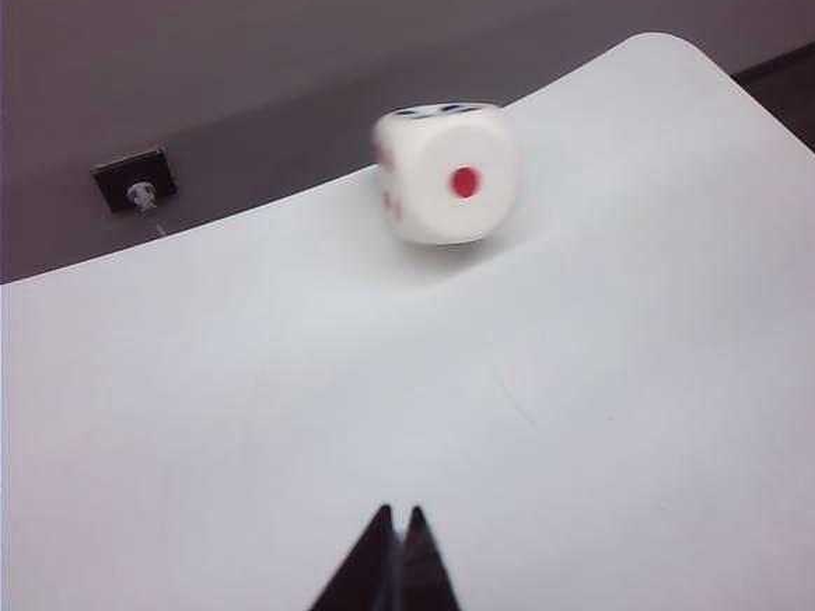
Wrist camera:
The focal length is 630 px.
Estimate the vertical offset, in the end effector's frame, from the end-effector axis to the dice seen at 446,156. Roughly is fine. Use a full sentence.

The up/down move of the end effector in its own frame that lines it up with the dice seen at 446,156 is 0.05 m down.

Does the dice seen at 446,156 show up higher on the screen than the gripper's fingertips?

Yes.

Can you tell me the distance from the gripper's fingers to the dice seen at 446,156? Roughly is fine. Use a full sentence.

The straight-line distance between the gripper tips and the dice seen at 446,156 is 0.33 m.

